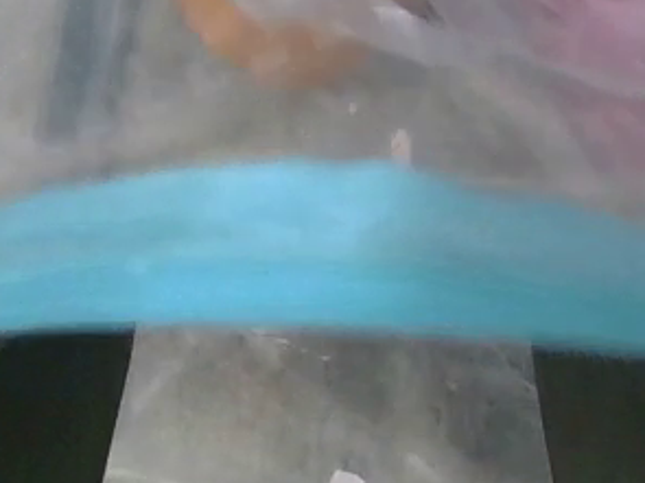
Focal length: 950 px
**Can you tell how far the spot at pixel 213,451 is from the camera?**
21.9 centimetres

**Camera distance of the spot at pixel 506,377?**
20.2 centimetres

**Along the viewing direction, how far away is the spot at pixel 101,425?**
13.6 centimetres

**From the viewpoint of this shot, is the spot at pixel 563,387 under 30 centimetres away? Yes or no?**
yes

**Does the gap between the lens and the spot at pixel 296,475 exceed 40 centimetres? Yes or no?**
no

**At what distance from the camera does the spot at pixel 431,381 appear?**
20.7 centimetres

